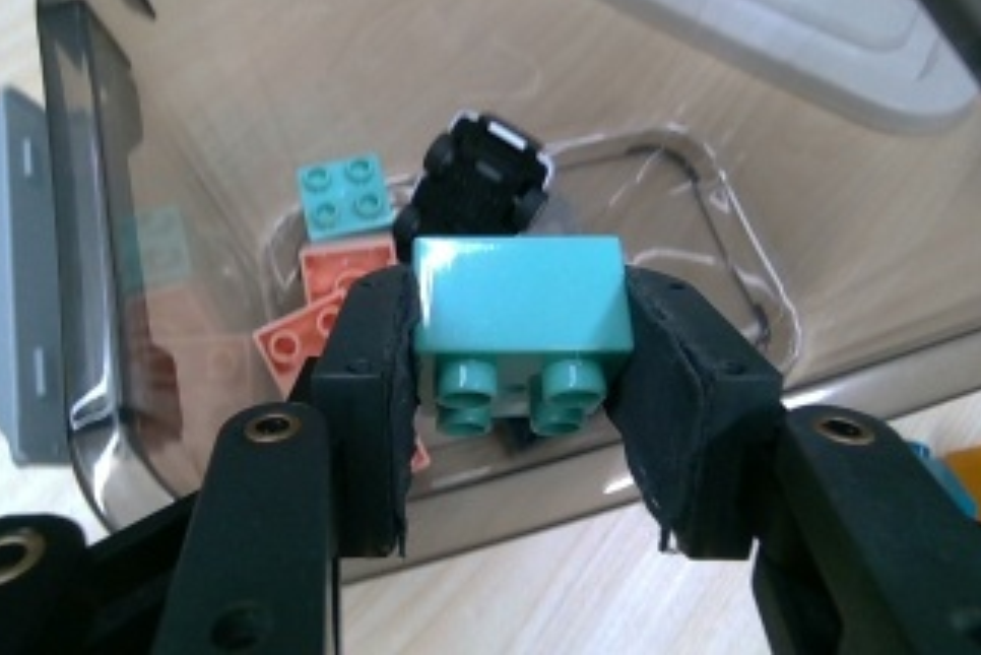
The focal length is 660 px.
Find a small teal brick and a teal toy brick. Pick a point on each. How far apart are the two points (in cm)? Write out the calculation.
Small teal brick: pixel (339, 184), depth: about 24.8 cm
Teal toy brick: pixel (525, 342), depth: about 9.5 cm
Gap in the image plane: about 7.2 cm
Depth gap = 24.8 - 9.5 = 15.3 cm
Total distance = sqrt(gap in the image plane^2 + depth gap^2) = sqrt(7.2^2 + 15.3^2) = 16.9 cm
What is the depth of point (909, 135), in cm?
30.1
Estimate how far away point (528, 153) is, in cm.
22.0
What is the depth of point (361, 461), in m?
0.076
